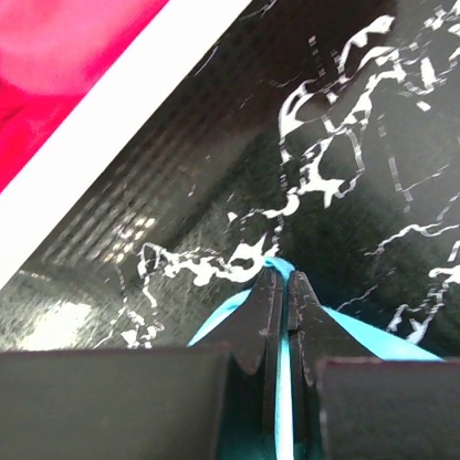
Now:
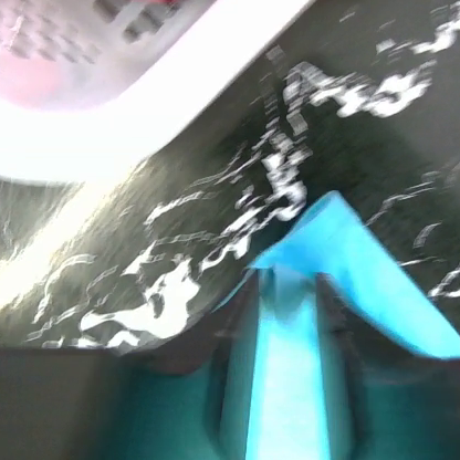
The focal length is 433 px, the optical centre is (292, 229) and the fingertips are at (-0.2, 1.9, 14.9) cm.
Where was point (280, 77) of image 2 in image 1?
[133, 253]
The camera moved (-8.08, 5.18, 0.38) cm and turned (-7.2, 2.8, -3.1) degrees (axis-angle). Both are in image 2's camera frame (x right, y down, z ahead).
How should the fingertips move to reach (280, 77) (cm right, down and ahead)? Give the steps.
Match in image 1: (133, 253)
Lens distortion: small
With the camera's turn undone = (133, 253) rotated by (7.2, -2.8, 3.1) degrees = (109, 189)
Shift in x = 109 - 280 = -171 px
Pixels from centre = 109 - 292 = -183 px
Depth = (focal length * move right - pixels from centre * move ahead) / shift = (433 * (-8.08) - (-183) * 0.38) / (-171) = (-3498.64 - (-69.54)) / (-171) = -3429.1 / (-171) = 20.1 cm
Right of the camera = (x - centre x) * depth / focal length = (280 - 292) * 20.1 / 433 = -0.6 cm
Down from the camera = (y - centre y) * depth / focal length = (77 - 229) * 20.1 / 433 = -7.1 cm
Offset = (right, down, depth) - fingertips = (-0.6, -7.1, 20.1) - (-0.2, 1.9, 14.9) = (-0.4, -9.0, 5.2) cm
Between the fingers? no
